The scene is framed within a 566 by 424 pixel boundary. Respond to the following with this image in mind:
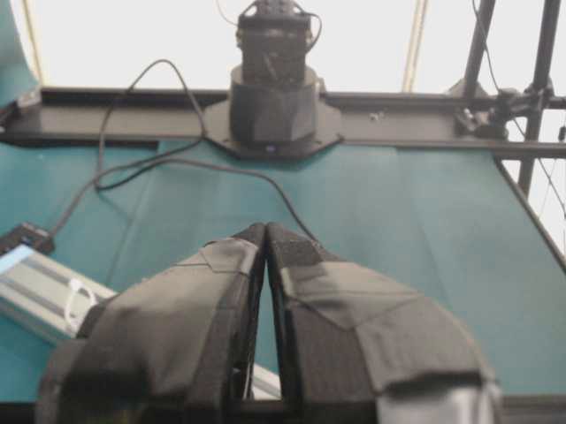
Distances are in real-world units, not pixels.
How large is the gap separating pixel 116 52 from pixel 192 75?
180 millimetres

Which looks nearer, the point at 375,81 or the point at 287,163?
the point at 287,163

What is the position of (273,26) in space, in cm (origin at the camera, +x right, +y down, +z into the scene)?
(0.0, -24.3, 75.1)

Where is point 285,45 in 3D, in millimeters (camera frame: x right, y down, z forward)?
(15, -220, 762)

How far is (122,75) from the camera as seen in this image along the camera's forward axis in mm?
1324

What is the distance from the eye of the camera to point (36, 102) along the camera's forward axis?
0.954m

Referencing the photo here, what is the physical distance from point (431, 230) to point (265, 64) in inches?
12.85

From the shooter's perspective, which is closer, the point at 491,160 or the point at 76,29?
the point at 491,160

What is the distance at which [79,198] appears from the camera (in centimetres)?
68.5

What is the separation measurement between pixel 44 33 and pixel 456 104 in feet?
2.983

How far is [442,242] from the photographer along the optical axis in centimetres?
61.7

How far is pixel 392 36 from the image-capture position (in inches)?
50.37

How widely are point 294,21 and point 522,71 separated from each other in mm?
501

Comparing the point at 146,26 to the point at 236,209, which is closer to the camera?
the point at 236,209

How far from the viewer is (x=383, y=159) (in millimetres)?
778

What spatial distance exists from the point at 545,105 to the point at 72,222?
736mm

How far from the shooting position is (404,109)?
0.941 metres

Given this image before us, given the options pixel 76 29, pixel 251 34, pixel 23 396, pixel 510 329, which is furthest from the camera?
pixel 76 29

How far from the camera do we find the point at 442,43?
50.94 inches

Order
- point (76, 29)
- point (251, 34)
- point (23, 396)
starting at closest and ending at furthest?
point (23, 396), point (251, 34), point (76, 29)

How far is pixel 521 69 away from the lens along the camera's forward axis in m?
1.034

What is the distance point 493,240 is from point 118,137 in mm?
534

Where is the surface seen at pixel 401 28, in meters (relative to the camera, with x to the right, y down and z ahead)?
(0.288, -0.404, 1.268)
